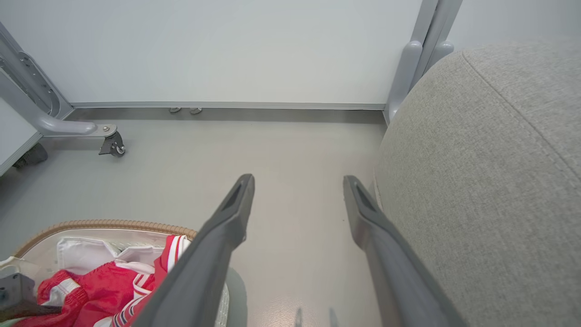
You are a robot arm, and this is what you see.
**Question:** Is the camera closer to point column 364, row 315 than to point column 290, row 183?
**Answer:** yes

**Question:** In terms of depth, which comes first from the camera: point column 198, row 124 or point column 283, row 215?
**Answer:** point column 283, row 215

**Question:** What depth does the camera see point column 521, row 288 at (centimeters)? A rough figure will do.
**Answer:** 12

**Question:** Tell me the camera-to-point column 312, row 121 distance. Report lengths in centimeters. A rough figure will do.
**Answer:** 66

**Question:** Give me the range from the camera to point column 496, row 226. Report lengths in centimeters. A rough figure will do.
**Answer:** 15

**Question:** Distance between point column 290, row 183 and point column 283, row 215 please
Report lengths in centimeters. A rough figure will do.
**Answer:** 8

